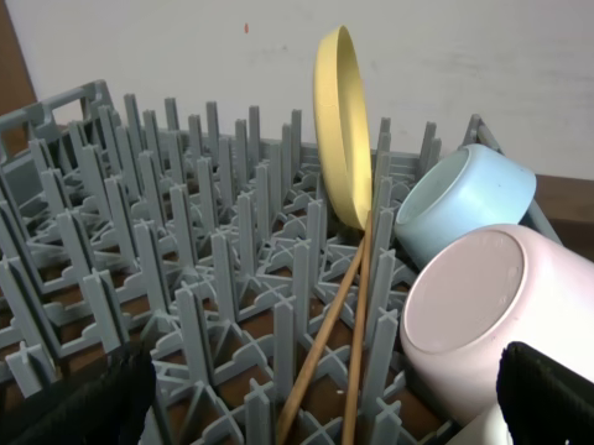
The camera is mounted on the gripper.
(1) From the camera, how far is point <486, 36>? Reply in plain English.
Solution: The image puts point <486, 36> at a depth of 49.2 cm.
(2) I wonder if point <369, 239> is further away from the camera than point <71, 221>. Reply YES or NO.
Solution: YES
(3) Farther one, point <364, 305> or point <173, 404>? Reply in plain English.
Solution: Of point <364, 305> and point <173, 404>, the one with the larger depth is point <364, 305>.
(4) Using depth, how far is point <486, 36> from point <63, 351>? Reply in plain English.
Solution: The distance separating point <486, 36> and point <63, 351> is roughly 55.5 cm.
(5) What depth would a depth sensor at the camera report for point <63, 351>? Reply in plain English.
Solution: The distance from the camera to point <63, 351> comes out to 27.8 cm.
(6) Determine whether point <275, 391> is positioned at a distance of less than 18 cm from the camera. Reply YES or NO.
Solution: NO
